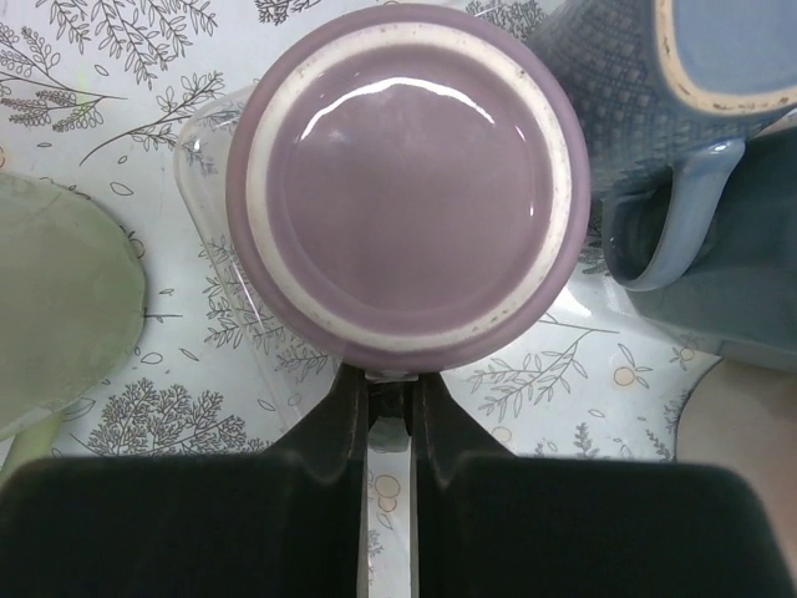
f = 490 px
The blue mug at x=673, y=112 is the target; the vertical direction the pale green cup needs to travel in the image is up.
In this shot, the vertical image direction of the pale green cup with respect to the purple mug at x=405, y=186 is down.
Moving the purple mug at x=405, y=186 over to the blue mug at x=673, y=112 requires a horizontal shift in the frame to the right.
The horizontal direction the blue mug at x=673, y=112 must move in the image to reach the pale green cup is left.
